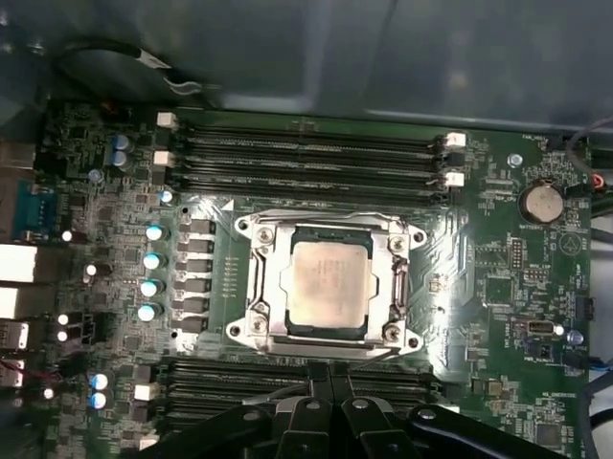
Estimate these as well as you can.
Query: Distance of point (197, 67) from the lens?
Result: About 17.5cm
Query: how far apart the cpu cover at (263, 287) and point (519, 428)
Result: About 15.4cm
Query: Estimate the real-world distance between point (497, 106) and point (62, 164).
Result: About 22.7cm
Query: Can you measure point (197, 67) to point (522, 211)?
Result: About 18.2cm
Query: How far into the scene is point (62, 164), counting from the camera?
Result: About 20.1cm
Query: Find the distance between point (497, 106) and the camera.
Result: About 18.6cm
